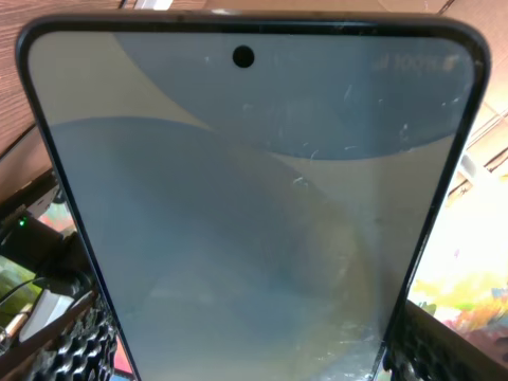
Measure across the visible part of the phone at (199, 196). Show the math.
Actual span ≈ 7.4 cm
Edge pixels: (67, 196), (443, 196)
Span in pixels = 443 - 67 = 376 px
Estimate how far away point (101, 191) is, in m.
0.068
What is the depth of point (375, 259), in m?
0.074
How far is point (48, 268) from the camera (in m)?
0.438
